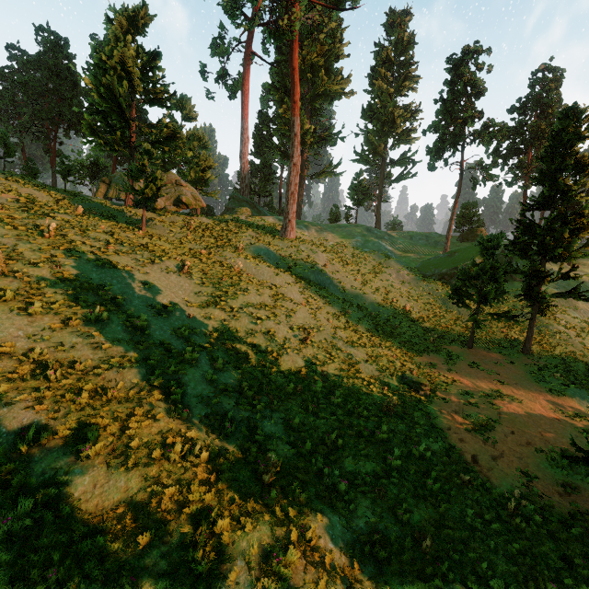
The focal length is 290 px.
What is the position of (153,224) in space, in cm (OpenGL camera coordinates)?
(-1168, 582, -2436)

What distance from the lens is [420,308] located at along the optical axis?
2852cm

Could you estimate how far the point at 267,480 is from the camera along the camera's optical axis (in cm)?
732

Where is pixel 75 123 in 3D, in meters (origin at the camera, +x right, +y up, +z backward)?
(-34.51, 26.96, -46.50)

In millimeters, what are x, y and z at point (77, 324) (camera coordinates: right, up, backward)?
(-7135, -985, -9695)

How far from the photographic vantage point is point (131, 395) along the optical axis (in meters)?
8.30

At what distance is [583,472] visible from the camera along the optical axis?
467 inches

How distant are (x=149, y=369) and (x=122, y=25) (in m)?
28.8

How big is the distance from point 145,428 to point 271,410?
15.1 ft

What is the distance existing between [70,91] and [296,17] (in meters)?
39.4

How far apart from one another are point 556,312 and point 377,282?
16.2 meters

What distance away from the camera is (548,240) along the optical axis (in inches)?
729

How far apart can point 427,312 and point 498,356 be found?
736 centimetres

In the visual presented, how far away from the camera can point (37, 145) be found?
2852 inches

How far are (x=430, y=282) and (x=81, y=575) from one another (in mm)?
33514

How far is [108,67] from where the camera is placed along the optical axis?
75.7 ft

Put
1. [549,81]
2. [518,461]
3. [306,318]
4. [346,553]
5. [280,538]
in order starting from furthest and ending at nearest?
[549,81]
[306,318]
[518,461]
[346,553]
[280,538]

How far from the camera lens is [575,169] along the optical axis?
62.1 ft

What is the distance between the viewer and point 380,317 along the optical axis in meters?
25.3

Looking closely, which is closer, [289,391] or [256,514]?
[256,514]

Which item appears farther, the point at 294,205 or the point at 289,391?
the point at 294,205

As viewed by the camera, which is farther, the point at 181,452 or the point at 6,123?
the point at 6,123

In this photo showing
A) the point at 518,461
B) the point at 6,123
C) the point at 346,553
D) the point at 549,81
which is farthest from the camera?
the point at 6,123
